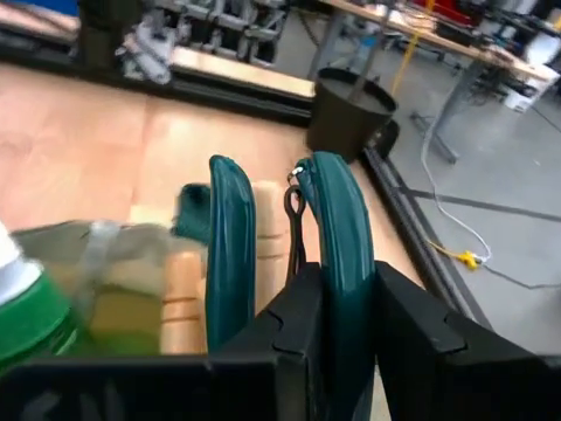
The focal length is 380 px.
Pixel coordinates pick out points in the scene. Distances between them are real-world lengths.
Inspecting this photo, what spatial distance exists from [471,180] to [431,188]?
0.517m

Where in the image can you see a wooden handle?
[181,298]

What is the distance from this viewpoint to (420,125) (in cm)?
315.4

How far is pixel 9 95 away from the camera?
1.375 ft

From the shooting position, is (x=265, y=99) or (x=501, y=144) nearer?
(x=265, y=99)

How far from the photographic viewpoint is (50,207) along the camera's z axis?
32.9 centimetres

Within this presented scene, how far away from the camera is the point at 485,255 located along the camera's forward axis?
2022 mm

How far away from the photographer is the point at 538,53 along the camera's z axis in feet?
14.659

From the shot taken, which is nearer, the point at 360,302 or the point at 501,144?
the point at 360,302

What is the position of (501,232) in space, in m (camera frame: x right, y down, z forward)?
(1.404, 0.137, 2.284)

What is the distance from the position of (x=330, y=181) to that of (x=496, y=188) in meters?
3.080

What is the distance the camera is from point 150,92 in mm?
507

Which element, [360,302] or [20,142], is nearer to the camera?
[360,302]

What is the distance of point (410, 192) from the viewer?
7.502 ft

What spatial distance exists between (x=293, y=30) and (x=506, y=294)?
304.3cm

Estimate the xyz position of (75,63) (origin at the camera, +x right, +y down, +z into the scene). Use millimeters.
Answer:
(-248, -178, 473)

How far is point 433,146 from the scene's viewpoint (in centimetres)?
292.8

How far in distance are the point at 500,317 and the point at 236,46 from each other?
1.912 meters
